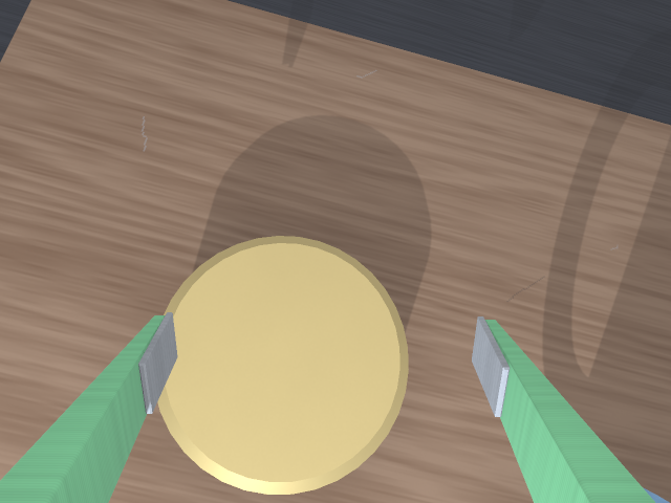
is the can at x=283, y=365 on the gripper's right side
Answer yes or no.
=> no
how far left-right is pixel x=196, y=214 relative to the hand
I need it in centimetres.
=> left by 5.4 centimetres
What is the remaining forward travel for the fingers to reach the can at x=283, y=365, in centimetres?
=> 2.6 centimetres
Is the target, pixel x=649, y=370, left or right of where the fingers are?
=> right
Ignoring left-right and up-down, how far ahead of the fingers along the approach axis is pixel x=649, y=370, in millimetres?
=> 69 millimetres
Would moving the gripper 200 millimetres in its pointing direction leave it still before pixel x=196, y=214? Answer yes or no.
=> no
